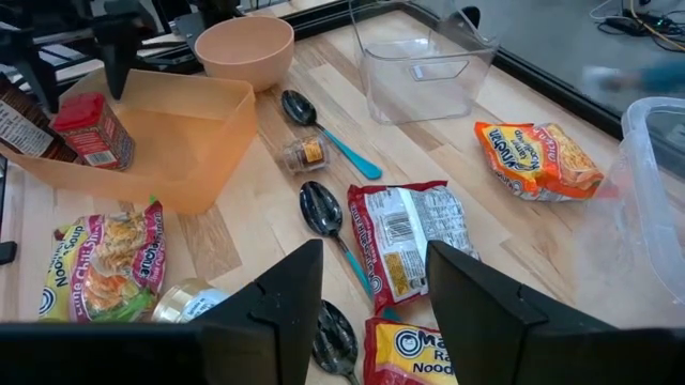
(1) Would you mind estimating how wide the small spice jar near 305,153 is, in m? Digits only.
Solution: 0.055
(2) What distance separates the small spice jar near 305,153 from the camera, in m? Digits only.
Solution: 0.418
